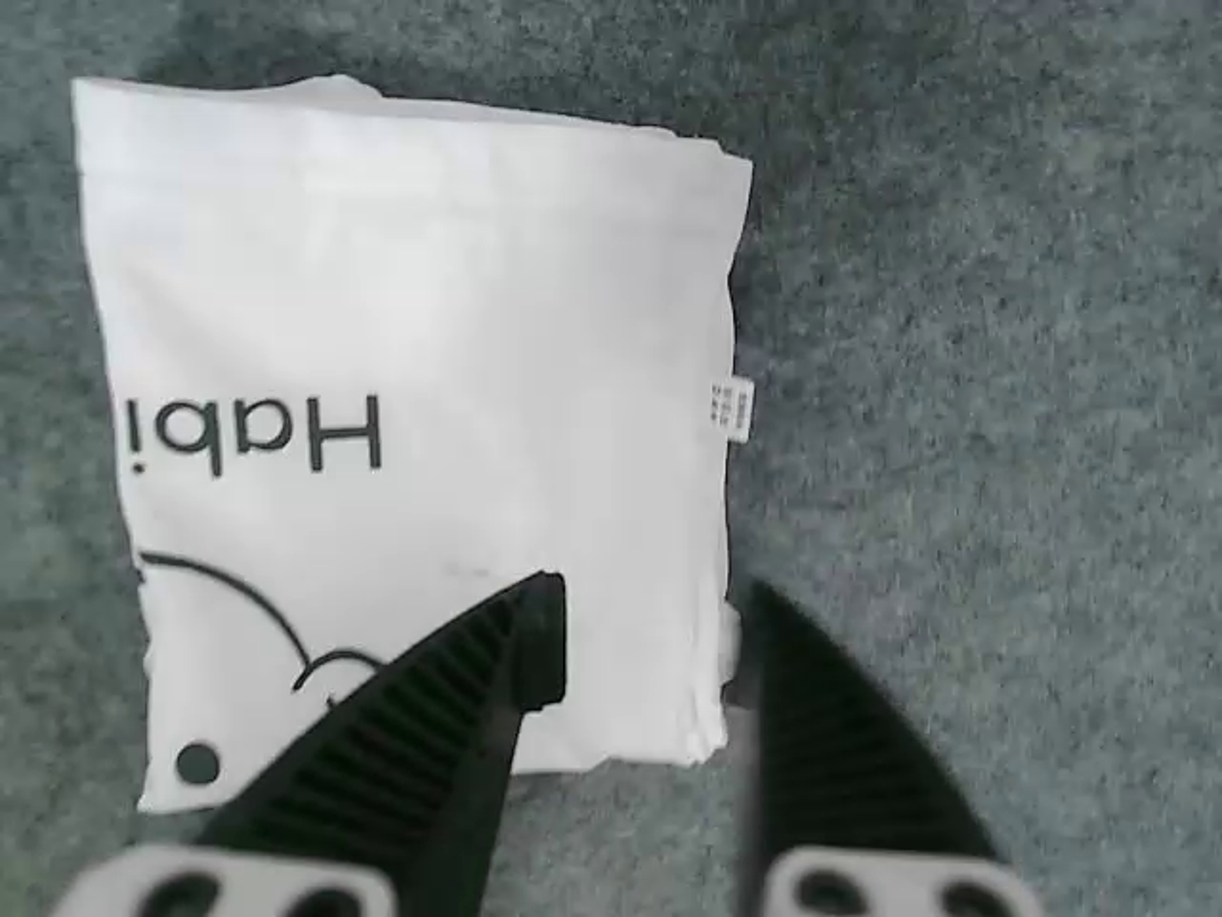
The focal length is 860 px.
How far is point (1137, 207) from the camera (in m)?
0.24
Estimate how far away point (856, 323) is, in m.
0.23
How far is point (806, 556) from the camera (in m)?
0.24
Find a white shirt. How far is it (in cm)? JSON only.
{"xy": [421, 402], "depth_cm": 20.8}
